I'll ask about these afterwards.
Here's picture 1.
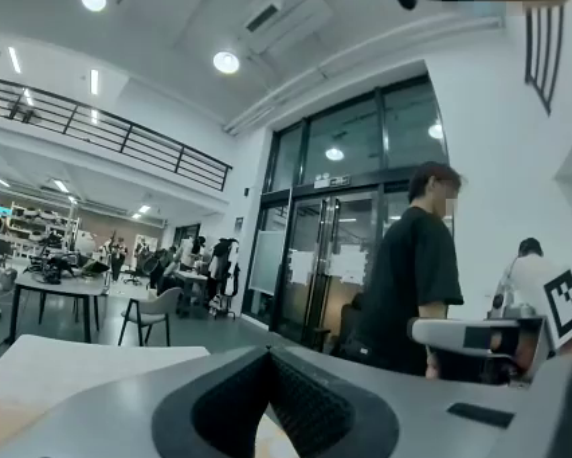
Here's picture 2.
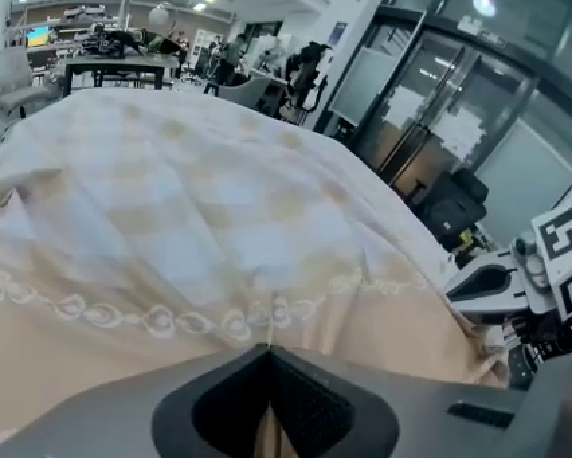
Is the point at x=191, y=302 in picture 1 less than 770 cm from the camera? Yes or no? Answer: Yes.
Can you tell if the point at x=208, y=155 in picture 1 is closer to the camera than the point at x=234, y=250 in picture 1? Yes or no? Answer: No.
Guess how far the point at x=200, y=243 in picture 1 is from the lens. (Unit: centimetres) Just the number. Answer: 371
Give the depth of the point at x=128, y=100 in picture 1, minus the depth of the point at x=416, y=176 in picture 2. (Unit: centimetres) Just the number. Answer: 70
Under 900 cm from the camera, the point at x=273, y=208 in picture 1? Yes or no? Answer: Yes.
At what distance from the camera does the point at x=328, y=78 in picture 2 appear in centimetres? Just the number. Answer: 278
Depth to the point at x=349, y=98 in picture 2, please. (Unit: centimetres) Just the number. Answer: 286
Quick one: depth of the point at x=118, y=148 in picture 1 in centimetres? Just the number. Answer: 298
